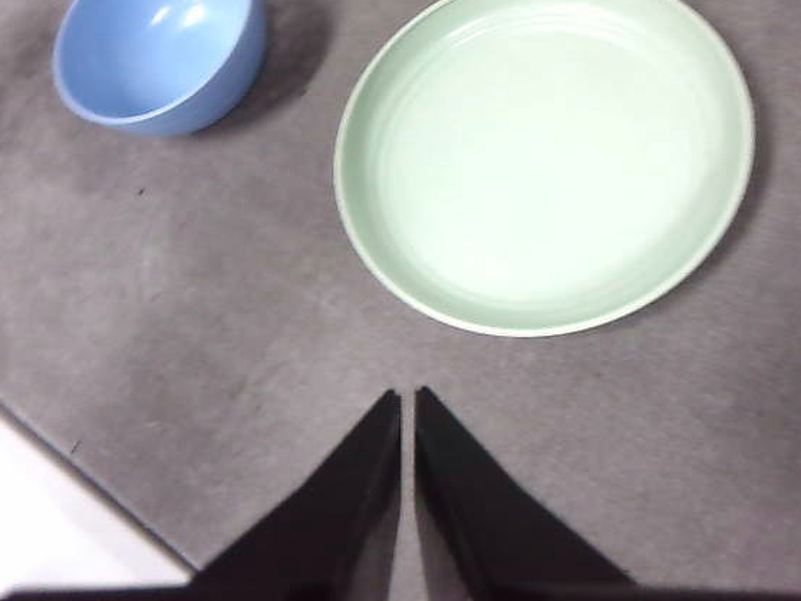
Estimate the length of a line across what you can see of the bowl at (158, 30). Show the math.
Actual span ≈ 13.1 cm
Edges: (58, 32), (266, 32)
Span in pixels = 266 − 58 = 208 px
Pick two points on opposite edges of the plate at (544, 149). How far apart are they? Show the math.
Actual span ≈ 20.1 cm
Edges: (342, 219), (745, 84)
Span in pixels = √((745 − 342)² + (219 − 84)²) = 425 px
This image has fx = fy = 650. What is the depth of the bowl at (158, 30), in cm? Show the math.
Depth = focal length × actual span / span in pixels = 650 × 13.1 / 208 = 40.9 cm
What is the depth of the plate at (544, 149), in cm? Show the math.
Depth = focal length × actual span / span in pixels = 650 × 20.1 / 425 = 30.7 cm
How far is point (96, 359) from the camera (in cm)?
38.1
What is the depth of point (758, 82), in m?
0.321
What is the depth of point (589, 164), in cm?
32.9
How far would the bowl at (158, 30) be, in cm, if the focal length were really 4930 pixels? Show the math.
Depth = focal length × actual span / span in pixels = 4930 × 13.1 / 208 = 310.5 cm
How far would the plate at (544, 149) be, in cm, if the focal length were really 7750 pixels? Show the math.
Depth = focal length × actual span / span in pixels = 7750 × 20.1 / 425 = 366.5 cm
